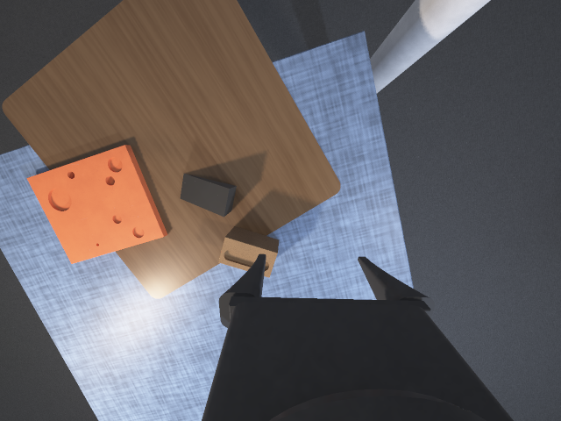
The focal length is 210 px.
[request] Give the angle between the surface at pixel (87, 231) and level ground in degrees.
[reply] 0
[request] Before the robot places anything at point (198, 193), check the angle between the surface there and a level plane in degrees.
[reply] 27
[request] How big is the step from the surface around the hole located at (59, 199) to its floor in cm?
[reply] 0.5
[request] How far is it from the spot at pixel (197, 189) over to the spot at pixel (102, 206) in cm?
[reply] 17.1
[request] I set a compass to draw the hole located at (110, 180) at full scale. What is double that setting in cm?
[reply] 1.6
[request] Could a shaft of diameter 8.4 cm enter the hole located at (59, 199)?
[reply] No.
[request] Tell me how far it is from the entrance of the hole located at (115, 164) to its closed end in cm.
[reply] 0.5
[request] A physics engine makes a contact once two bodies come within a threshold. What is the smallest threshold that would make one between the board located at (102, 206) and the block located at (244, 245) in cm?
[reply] 11.0
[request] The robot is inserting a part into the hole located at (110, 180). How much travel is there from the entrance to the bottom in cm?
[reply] 0.7
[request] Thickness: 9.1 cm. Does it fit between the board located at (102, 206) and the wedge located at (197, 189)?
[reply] No.
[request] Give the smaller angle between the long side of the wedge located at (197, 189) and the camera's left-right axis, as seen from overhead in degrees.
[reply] 13
